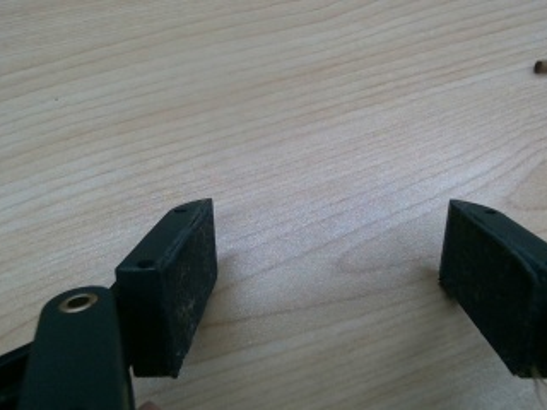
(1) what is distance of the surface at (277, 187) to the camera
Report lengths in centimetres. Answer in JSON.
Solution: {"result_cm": 14.0}
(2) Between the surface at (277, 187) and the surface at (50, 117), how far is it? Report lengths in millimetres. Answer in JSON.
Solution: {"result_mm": 93}
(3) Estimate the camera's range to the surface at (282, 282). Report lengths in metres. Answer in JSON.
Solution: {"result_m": 0.124}
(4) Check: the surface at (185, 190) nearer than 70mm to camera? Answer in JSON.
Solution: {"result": false}
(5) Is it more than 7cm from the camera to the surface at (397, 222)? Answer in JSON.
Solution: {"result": true}
